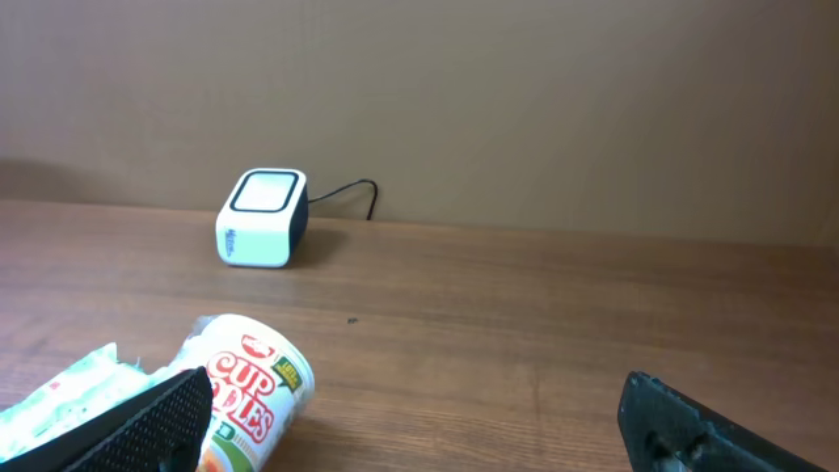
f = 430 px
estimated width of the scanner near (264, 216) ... 11 centimetres.
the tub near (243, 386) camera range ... 24 centimetres.
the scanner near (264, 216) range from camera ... 50 centimetres.
